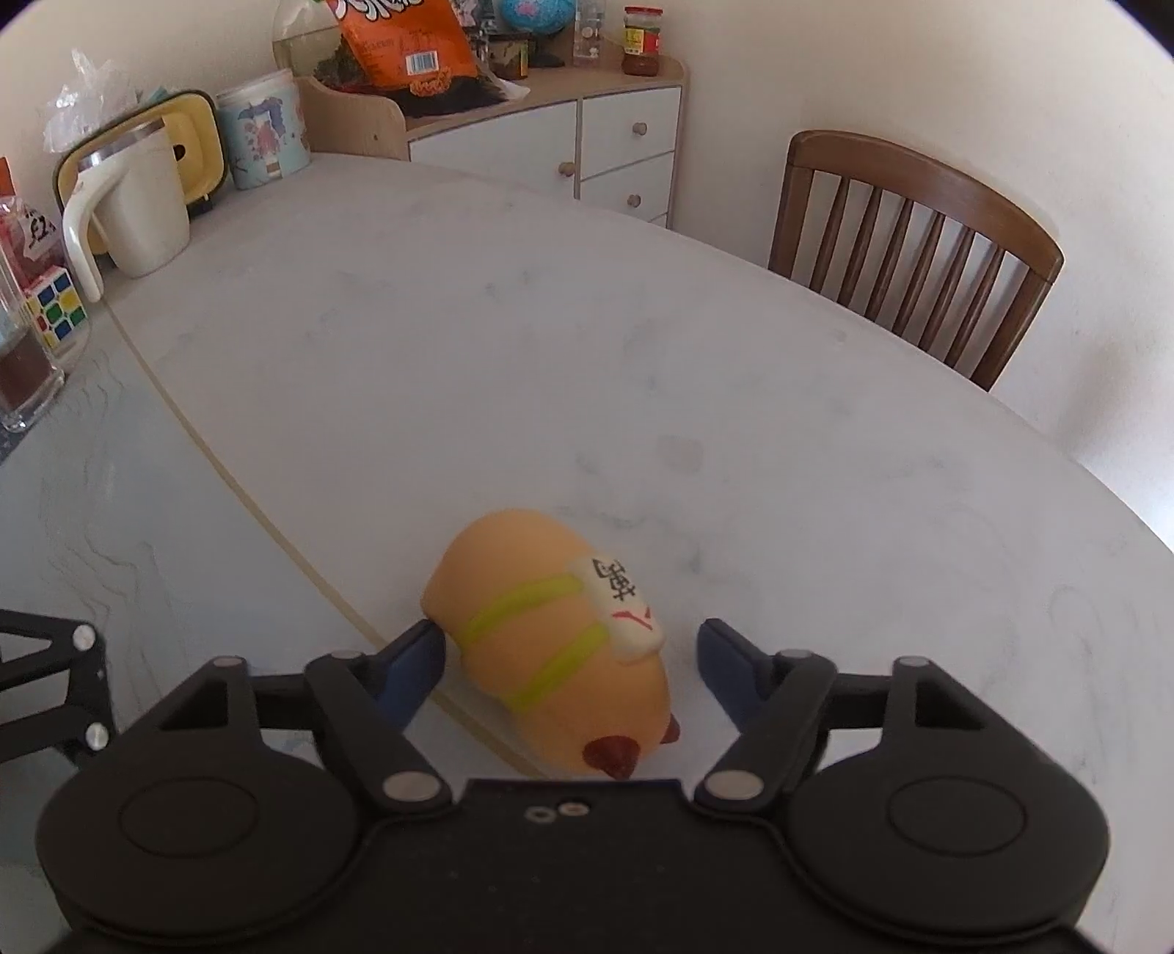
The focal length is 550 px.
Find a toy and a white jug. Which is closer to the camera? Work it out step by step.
Toy: pixel (552, 627), depth ≈ 12.2 cm
White jug: pixel (152, 240), depth ≈ 32.6 cm
Depths: 12.2 < 32.6
Answer: toy
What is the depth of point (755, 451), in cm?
22.0
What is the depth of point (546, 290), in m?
0.291
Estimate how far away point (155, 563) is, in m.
0.179
